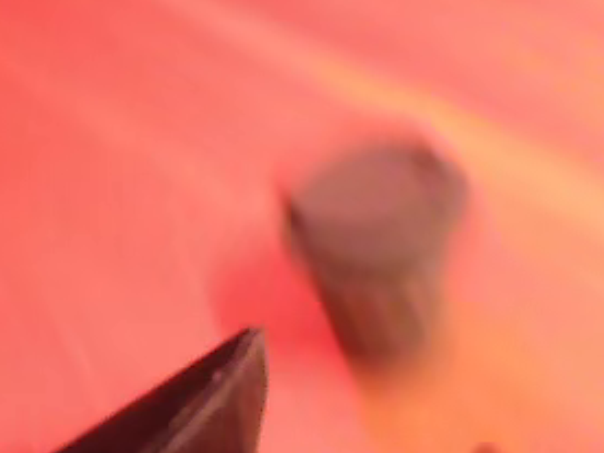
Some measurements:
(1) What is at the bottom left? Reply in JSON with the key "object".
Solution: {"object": "dark gripper finger"}
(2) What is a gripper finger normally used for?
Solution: Grasping and holding objects
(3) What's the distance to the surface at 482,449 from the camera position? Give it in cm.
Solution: 18.1
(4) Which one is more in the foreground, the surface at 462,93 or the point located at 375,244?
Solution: point located at 375,244
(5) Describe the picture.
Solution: A blurry close-up shows a dark brownish object with a round top that narrows downward, on a red and orange surface, with a dark pointed gripper tip nearby.
